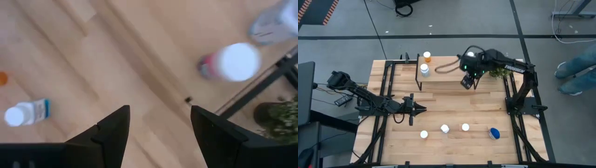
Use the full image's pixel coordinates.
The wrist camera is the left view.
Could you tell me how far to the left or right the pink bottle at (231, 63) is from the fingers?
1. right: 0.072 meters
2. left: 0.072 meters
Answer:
1
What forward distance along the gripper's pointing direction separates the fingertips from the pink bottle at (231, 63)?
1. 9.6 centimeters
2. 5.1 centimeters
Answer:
2
